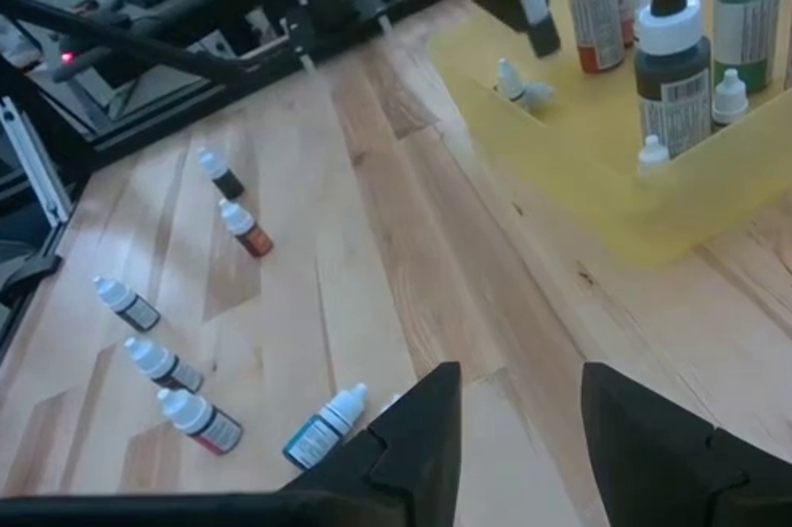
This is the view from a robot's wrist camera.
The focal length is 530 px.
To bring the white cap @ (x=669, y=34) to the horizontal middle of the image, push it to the left.
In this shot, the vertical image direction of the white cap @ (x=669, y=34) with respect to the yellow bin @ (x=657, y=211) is up.
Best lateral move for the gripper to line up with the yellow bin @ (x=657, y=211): right.
